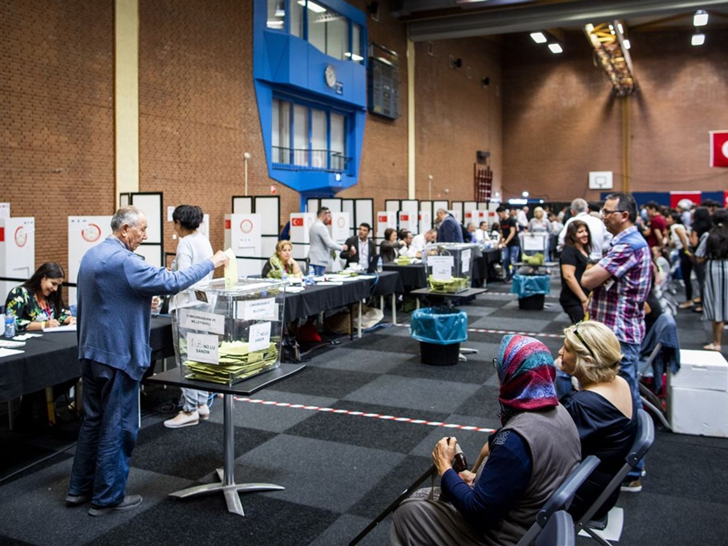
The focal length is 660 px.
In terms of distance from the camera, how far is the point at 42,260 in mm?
8865

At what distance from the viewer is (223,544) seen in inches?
118

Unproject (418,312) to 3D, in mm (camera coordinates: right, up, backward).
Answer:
(558, -400, -6772)

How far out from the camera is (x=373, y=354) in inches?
283

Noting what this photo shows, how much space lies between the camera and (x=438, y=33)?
18.4 metres

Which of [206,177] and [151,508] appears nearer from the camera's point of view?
[151,508]

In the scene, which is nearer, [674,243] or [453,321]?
[453,321]

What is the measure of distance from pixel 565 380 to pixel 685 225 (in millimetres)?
13901

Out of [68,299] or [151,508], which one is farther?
[68,299]

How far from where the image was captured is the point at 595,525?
274 centimetres

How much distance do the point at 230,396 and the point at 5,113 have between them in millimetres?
6551

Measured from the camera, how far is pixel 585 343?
2.66m

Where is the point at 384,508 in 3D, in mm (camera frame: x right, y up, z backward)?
(105, -1213, -3412)

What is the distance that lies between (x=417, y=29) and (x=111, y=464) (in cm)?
1750

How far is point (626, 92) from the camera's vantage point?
77.5 feet

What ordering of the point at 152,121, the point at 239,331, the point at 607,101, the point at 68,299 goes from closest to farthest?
the point at 239,331 < the point at 68,299 < the point at 152,121 < the point at 607,101

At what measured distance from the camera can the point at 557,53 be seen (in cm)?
2445

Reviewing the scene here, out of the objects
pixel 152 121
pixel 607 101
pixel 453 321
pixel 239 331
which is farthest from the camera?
pixel 607 101

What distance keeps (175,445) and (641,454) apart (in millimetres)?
3022

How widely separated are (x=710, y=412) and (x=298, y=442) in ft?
9.07

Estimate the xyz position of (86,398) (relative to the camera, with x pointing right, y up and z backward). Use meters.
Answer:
(-1.39, -0.63, -3.29)

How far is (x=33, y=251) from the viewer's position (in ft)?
23.0

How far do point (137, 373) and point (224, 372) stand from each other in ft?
1.55
